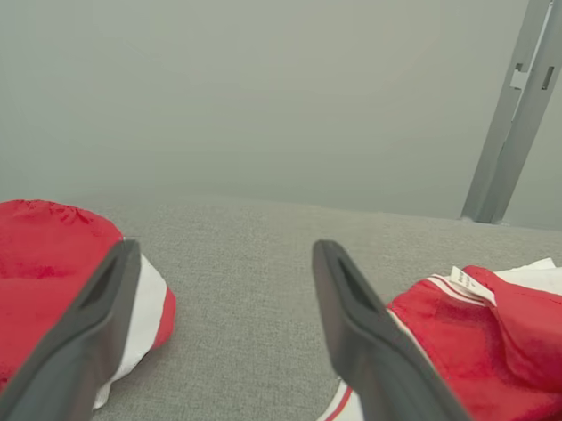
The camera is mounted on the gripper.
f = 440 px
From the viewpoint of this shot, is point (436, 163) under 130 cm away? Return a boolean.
True
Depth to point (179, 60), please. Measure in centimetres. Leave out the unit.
71.4
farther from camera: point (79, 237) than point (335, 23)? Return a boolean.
False
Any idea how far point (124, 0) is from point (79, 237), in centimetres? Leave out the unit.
49.7
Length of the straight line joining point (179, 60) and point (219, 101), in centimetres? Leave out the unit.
9.3
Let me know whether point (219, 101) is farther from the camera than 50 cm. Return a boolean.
True
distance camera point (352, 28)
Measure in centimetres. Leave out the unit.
69.8
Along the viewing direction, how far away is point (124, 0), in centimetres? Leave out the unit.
67.2
